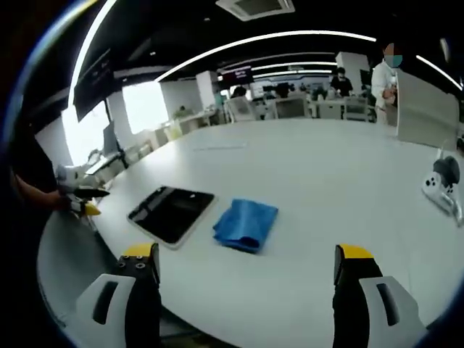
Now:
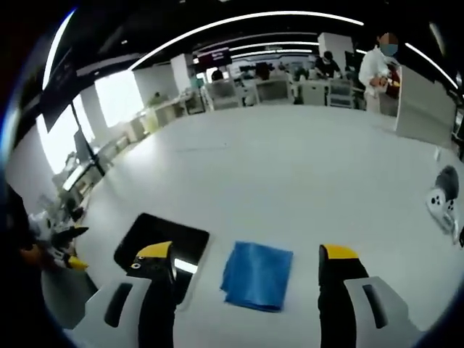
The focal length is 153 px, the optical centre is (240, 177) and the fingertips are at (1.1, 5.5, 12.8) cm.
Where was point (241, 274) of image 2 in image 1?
[232, 220]
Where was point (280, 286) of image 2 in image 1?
[263, 229]
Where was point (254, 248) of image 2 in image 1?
[246, 203]
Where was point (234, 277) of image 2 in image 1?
[226, 222]
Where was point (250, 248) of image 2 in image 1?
[243, 203]
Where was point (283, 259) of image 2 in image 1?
[268, 211]
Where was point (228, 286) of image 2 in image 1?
[219, 227]
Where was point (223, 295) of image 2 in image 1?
[214, 233]
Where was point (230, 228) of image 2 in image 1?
[231, 193]
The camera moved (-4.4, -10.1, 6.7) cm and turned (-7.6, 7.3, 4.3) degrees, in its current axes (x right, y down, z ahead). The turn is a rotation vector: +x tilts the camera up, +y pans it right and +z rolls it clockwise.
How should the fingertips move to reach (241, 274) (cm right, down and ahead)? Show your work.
Match in image 1: (232, 220)
Lens distortion: too large to triangulate
Depth by eye ≈ 19.2 cm
Right of the camera ≈ 0.2 cm
Down from the camera ≈ 14.1 cm
Offset = (right, down, depth) − fingertips = (0.2, 14.1, 19.2) − (1.1, 5.5, 12.8) = (-0.9, 8.6, 6.4) cm
Between the fingers? no
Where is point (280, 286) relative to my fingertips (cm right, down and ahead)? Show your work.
Match in image 1: (263, 229)
Lens distortion: too large to triangulate
Depth by eye ≈ 16.7 cm
Right of the camera ≈ 5.6 cm
Down from the camera ≈ 14.9 cm
Offset = (right, down, depth) − fingertips = (5.6, 14.9, 16.7) − (1.1, 5.5, 12.8) = (4.5, 9.4, 3.9) cm
Between the fingers? no
